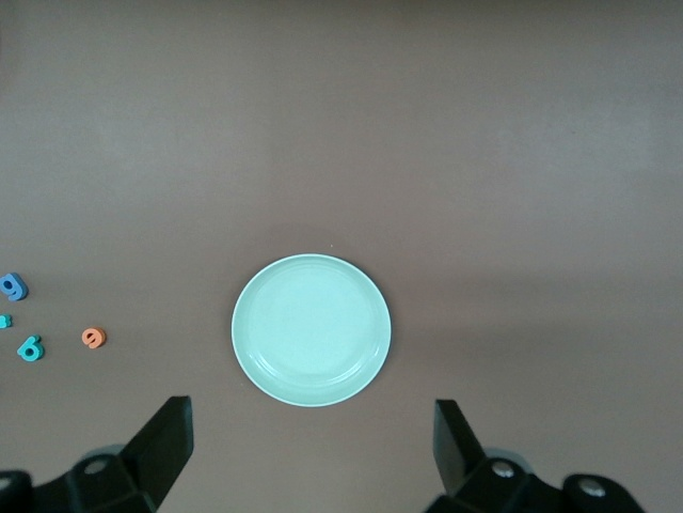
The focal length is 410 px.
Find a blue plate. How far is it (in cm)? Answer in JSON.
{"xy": [312, 325], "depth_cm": 53.6}
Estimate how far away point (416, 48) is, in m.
0.49
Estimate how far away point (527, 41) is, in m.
0.49
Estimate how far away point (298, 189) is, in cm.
51.4
